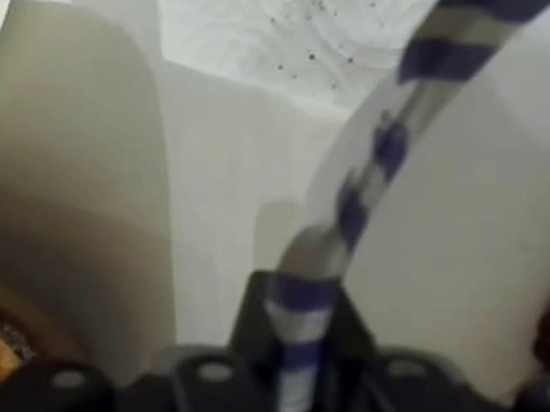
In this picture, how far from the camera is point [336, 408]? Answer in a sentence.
The camera is 14.6 centimetres from point [336, 408].
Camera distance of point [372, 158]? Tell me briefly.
Roughly 14.2 centimetres.
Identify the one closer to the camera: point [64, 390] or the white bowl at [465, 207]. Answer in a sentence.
The closer one is point [64, 390].
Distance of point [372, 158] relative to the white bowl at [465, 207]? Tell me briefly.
17.9 centimetres
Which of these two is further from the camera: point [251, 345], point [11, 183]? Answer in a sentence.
Point [11, 183] is more distant.
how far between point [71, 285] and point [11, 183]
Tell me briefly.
Close to 5.7 centimetres.
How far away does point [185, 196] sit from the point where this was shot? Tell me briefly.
Estimated at 37.8 centimetres.
